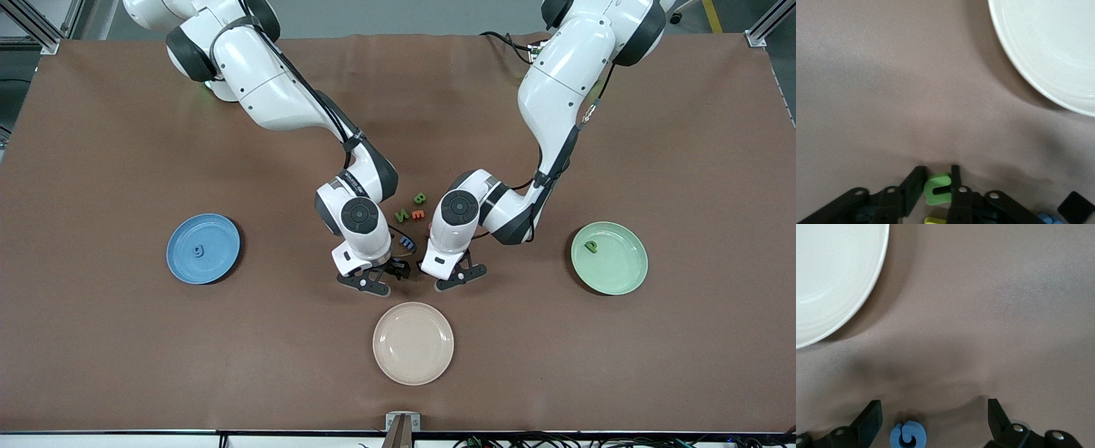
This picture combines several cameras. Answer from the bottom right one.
> The point at <822, 409> is further than the point at <1037, 266> by how much?
2.3 centimeters
> Estimate the distance from the camera to the blue letter at <908, 435>.
15.9 centimeters
> Distance between the point at <839, 306> and the blue letter at <908, 435> please
12.8 centimeters
> At what distance from the camera does the point at <874, 431> appear?
13.3 centimeters
